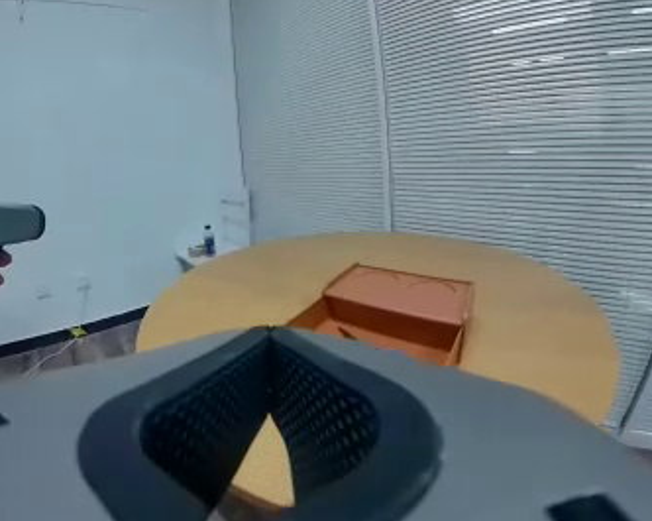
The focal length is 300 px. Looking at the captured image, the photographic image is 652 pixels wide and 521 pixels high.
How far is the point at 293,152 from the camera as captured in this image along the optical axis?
156.7 centimetres

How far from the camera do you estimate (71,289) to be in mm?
1514

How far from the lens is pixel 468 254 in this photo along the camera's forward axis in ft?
2.925

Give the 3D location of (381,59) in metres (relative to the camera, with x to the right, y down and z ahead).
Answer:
(0.261, -0.817, 1.054)

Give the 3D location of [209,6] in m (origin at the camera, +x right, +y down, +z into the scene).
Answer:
(-0.836, -1.855, 1.562)

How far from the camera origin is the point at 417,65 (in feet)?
3.232

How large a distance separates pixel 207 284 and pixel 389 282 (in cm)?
46.5

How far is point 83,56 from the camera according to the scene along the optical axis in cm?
112.9

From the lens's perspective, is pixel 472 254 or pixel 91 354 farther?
pixel 91 354

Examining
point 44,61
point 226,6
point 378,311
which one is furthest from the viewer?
point 226,6

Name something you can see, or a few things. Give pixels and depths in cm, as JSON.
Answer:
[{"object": "box", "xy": [393, 303], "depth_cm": 51.0}]

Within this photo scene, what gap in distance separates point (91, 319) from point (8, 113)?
4.599 feet

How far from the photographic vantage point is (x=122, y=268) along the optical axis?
1728 millimetres

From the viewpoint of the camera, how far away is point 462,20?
81.3 cm

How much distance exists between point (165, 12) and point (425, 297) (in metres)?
2.289

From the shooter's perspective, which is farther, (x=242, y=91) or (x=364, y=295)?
(x=242, y=91)

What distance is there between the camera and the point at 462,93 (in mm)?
932

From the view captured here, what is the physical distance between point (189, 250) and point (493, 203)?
1.731m
